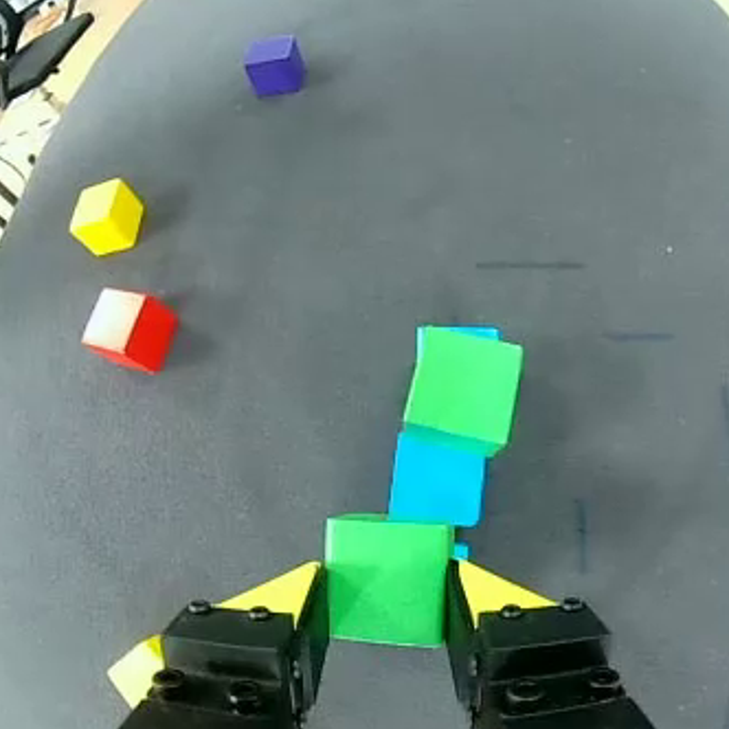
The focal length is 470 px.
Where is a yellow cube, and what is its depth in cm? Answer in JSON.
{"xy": [108, 211], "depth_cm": 19.5}
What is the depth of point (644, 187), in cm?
21.2
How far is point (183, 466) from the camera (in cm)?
18.9
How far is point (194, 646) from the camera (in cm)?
6.6
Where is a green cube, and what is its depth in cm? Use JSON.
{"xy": [460, 405], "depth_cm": 13.0}
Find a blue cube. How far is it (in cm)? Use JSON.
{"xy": [440, 479], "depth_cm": 15.2}
